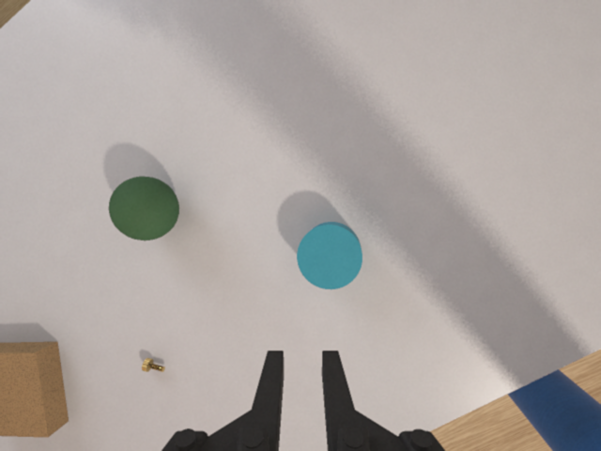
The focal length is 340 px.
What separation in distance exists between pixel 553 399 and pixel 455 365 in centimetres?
24.9

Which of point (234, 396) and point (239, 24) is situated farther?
point (234, 396)

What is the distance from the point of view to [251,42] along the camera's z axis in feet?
1.129

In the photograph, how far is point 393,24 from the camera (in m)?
0.323

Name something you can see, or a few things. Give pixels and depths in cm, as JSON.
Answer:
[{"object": "box", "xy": [31, 389], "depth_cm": 38.3}, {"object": "bolt", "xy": [151, 365], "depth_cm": 38.2}, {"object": "ball", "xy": [144, 208], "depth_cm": 31.1}, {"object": "cylinder", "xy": [330, 256], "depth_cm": 31.2}]

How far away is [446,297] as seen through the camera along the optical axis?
33.7 cm

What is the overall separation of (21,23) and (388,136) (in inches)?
16.89

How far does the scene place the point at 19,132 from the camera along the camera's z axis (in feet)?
1.287

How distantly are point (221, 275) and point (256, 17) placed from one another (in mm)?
271

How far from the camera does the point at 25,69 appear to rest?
384 mm

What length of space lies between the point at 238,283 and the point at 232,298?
1.9cm

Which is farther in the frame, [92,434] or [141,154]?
[92,434]

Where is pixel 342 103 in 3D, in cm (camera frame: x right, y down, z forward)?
(4.2, -12.1, 33.6)

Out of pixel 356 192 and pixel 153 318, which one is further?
pixel 153 318

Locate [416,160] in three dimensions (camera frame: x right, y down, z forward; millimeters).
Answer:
(114, -64, 330)

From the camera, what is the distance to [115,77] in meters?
0.369

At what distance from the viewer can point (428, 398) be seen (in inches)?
13.69

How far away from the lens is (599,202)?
1.016 feet
